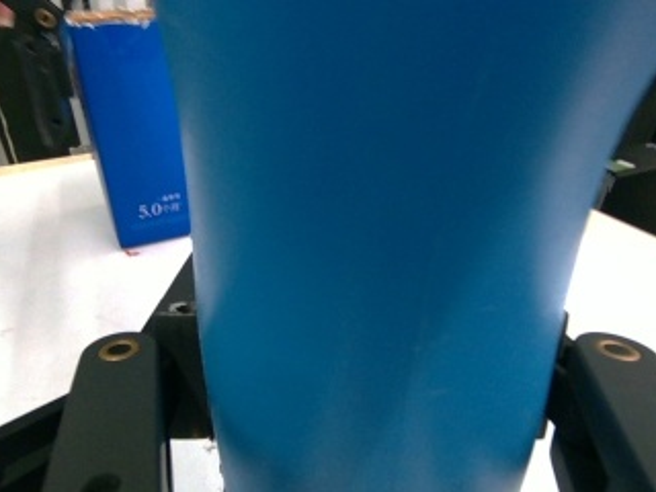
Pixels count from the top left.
[INFO] measured depth of the point at (146, 242): 35.0 cm
[INFO] farther one between the point at (52, 376) and the point at (595, 269): The point at (595, 269)
[INFO] direct distance the point at (146, 242)–the point at (27, 335): 11.3 cm
[INFO] nearer the camera, the point at (27, 335) or the point at (234, 355): The point at (234, 355)
